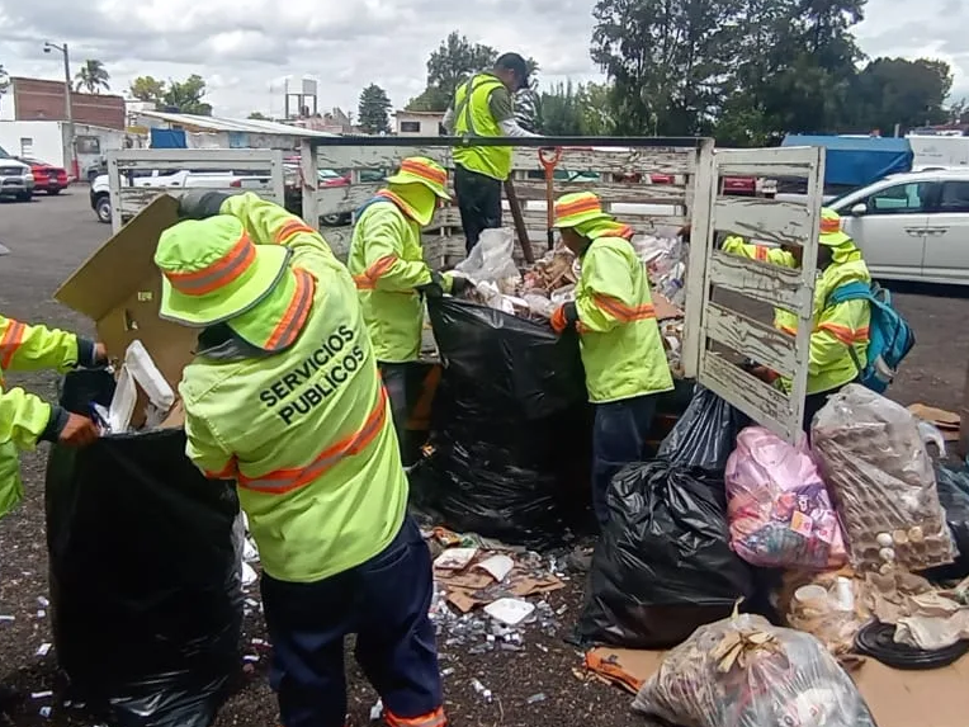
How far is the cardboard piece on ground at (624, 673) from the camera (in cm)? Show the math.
Edges: (583, 657), (662, 661)
True span ≈ 24.6 cm
Span in pixels = √((662 − 583)² + (661 − 657)²) = 79 px
Focal length ≈ 990 px
Depth = focal length × true span ÷ span in pixels = 990 × 24.6 ÷ 79 = 308.3 cm
